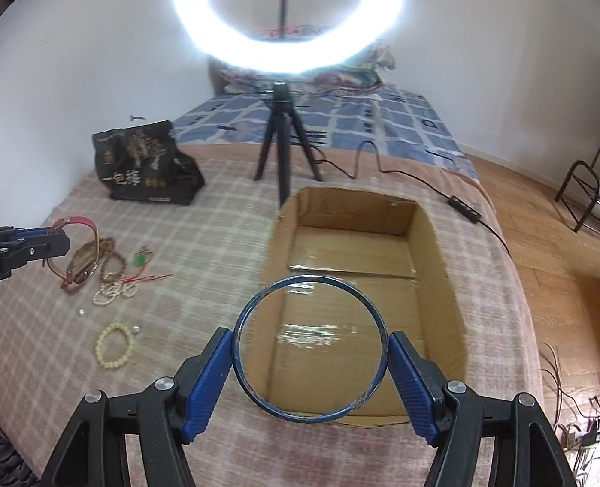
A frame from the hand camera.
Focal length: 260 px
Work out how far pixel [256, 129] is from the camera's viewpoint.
68.0 cm.

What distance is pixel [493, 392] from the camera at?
19.4 cm.

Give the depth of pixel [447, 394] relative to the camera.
6.2 cm.

